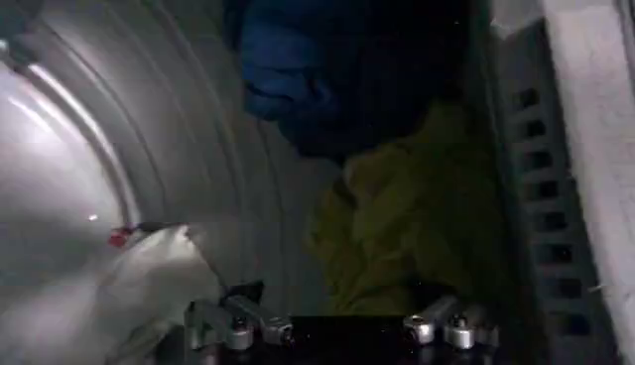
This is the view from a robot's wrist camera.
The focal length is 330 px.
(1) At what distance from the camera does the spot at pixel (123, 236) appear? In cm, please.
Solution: approx. 33.9 cm
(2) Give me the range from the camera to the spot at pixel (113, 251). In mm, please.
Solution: approx. 338 mm
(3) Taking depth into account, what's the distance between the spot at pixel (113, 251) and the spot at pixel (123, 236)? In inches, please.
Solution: approx. 0.7 in
